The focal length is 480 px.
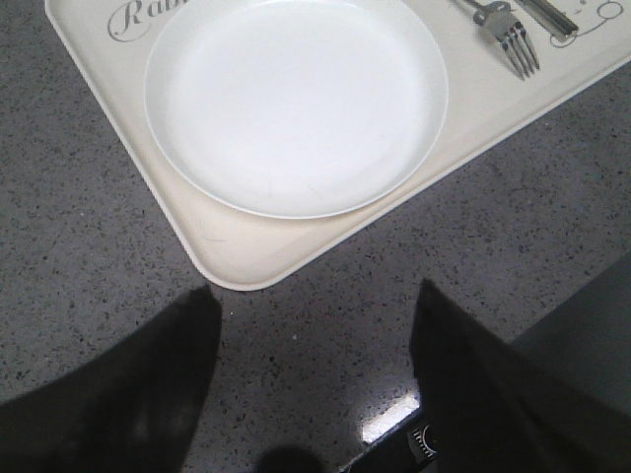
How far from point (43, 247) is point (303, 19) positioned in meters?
0.221

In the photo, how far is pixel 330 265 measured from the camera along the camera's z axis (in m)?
0.274

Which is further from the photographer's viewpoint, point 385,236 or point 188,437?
point 385,236

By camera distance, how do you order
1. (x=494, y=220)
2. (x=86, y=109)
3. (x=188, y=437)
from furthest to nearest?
(x=86, y=109) → (x=494, y=220) → (x=188, y=437)

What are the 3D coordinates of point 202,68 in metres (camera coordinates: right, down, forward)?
(-0.075, -0.096, 0.320)

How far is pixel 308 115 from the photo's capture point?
30.9cm

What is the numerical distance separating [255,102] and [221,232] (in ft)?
0.294

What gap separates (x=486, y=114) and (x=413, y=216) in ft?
0.288

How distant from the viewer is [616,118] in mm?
316

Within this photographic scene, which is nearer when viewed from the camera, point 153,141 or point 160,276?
point 160,276

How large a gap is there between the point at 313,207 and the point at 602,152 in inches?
7.34

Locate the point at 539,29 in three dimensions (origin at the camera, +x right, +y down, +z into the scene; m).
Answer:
(0.156, -0.130, 0.341)

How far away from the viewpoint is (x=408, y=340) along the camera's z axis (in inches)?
10.15

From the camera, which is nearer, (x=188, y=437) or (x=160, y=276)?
(x=188, y=437)

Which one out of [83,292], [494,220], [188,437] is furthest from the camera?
[494,220]

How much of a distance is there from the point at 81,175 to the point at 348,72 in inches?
7.09

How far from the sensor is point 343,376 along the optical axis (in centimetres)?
25.2

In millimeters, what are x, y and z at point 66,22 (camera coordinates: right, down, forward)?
(-170, -131, 332)

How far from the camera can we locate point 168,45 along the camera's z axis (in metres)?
0.310

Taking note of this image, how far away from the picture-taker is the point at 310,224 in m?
0.282

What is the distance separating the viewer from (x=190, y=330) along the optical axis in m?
0.102

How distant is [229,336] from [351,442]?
0.082 metres

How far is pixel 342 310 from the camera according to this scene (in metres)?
0.264
